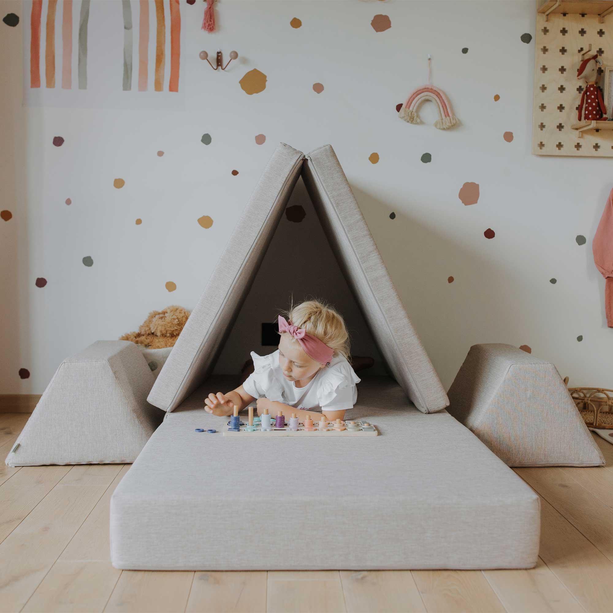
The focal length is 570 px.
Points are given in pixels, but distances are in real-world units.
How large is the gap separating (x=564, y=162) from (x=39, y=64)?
2.39 metres

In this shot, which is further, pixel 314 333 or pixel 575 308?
pixel 575 308

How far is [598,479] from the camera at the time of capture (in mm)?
1839

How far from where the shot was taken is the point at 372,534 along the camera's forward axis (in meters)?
1.23

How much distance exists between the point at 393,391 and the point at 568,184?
129 cm

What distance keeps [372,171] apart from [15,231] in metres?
1.63

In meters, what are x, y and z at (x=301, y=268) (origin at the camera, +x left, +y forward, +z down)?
(0.02, 2.66, -0.18)

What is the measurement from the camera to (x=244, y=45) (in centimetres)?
251

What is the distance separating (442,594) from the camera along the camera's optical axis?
117 centimetres

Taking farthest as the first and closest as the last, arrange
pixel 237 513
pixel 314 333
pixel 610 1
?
1. pixel 610 1
2. pixel 314 333
3. pixel 237 513

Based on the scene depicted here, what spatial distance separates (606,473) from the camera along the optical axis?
190 cm

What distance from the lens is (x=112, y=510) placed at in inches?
48.3

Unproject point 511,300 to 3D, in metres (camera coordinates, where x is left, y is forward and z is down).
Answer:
(-0.95, 2.66, -0.03)

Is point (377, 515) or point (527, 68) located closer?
point (377, 515)

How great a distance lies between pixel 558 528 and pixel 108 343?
1.68m

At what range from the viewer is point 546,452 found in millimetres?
1925

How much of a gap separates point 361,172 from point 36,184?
57.4 inches

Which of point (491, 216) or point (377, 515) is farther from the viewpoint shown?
point (491, 216)

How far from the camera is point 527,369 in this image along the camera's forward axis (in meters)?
1.91

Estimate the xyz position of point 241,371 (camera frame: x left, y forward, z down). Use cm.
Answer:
(31, 268, 30)

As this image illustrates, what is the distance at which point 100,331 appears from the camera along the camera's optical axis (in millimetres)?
2615

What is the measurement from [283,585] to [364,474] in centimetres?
31

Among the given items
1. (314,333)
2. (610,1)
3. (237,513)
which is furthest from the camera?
(610,1)
